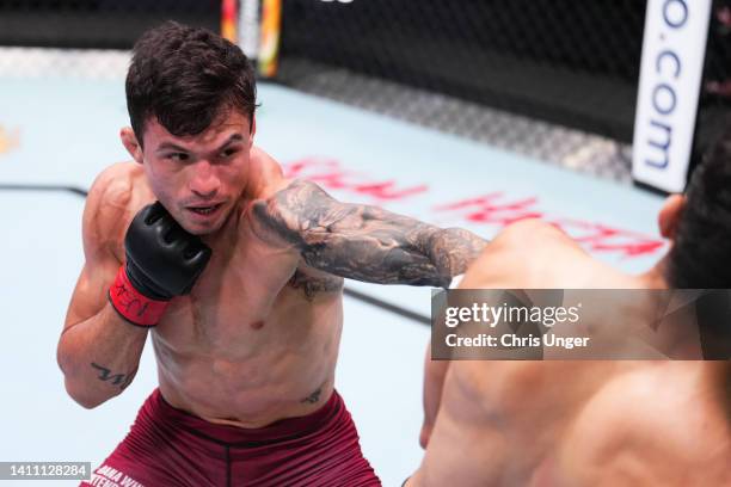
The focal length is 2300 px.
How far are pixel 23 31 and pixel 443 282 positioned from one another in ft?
34.8

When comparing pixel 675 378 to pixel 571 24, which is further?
pixel 571 24

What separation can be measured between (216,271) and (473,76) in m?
7.91

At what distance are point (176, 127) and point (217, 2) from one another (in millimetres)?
10796

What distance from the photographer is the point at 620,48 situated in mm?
11364

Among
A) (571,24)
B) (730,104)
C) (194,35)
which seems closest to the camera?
(194,35)

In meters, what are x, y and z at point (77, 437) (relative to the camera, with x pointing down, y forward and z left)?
(0.51, 6.00, 0.75)

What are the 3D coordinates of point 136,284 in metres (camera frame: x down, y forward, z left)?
(0.07, 4.13, 0.41)

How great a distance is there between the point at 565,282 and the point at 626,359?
14 cm

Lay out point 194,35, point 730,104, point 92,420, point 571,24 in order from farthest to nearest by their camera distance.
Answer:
point 571,24 → point 730,104 → point 92,420 → point 194,35

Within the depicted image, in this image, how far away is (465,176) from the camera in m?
10.4

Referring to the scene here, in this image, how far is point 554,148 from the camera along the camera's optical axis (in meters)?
11.3

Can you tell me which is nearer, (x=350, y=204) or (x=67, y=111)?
(x=350, y=204)

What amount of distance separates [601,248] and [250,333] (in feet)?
14.5

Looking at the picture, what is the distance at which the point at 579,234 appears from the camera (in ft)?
29.4

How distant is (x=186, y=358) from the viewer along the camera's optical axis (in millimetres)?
4525

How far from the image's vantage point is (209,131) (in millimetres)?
3977

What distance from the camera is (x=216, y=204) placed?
405 centimetres

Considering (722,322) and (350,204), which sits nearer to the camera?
(722,322)

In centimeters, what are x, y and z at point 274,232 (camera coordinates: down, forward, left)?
(-2, 416, 17)

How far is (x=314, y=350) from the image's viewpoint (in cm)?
451

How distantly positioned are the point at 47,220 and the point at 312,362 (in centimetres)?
447

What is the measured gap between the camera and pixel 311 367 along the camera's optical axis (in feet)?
14.8
